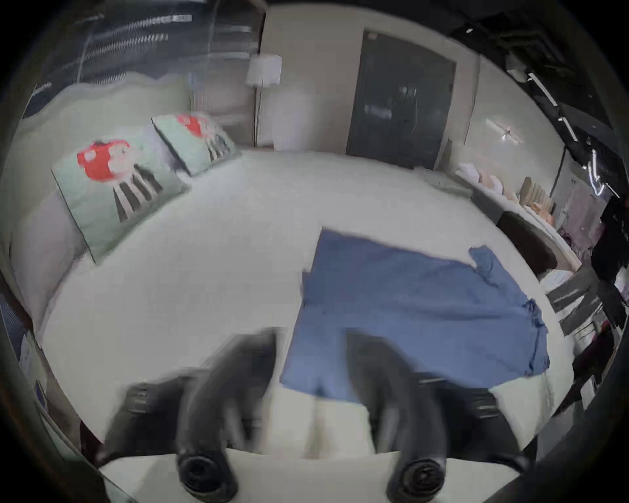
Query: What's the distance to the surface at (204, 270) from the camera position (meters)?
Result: 0.296 m
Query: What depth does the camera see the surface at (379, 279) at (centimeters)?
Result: 31.8 cm
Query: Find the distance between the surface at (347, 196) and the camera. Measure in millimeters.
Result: 587 mm
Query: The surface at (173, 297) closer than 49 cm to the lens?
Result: yes
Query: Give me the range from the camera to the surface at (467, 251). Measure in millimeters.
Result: 433 mm
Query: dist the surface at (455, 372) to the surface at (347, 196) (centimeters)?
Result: 55.1 cm
